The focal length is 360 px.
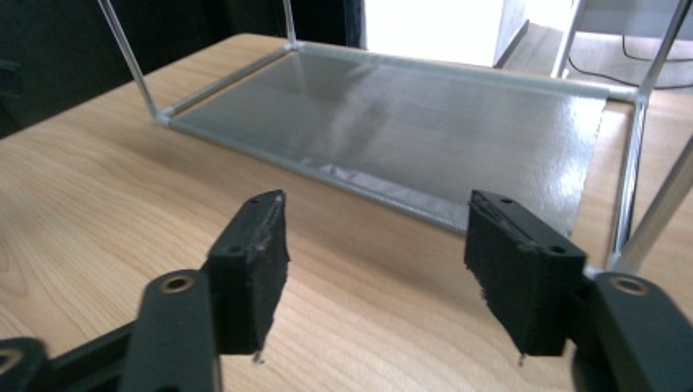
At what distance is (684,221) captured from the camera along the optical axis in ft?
0.823

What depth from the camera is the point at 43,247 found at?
0.966ft

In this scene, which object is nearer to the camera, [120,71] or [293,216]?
[293,216]

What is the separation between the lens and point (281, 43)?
0.599 metres

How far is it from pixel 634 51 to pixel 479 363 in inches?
91.71

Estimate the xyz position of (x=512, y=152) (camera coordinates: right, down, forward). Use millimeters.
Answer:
(152, -39, 323)

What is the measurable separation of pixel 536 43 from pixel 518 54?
7.75 inches

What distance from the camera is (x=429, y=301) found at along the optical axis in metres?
0.224

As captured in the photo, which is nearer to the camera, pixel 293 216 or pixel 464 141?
pixel 293 216

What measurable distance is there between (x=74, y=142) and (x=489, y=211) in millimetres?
497

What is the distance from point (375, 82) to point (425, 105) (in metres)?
0.088

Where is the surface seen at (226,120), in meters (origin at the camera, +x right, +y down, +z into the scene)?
(-0.141, -0.089, 0.420)

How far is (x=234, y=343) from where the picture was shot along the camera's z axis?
0.235ft

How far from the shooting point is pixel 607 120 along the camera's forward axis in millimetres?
348

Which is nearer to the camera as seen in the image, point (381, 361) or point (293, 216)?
point (381, 361)

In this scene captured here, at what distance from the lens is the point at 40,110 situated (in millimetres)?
999

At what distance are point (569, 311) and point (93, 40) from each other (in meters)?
1.362

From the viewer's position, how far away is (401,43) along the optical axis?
1976 millimetres

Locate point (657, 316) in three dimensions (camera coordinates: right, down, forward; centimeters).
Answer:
(5.0, 1.9, 5.6)

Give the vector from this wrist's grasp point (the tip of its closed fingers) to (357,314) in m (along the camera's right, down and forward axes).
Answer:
(-0.002, 0.068, 0.110)

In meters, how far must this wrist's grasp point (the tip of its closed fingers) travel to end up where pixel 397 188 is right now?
0.192

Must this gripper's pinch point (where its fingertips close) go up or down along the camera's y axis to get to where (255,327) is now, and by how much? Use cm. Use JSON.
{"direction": "down", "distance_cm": 2.0}

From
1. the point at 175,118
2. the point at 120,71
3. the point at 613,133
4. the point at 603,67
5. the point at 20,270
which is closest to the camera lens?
the point at 20,270

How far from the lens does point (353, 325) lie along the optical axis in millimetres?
217

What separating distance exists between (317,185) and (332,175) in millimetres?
16

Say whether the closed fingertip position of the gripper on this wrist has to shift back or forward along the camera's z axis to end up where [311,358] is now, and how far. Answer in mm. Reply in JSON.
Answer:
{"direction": "forward", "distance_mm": 92}

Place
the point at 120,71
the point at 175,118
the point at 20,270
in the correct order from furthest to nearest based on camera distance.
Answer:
the point at 120,71 → the point at 175,118 → the point at 20,270
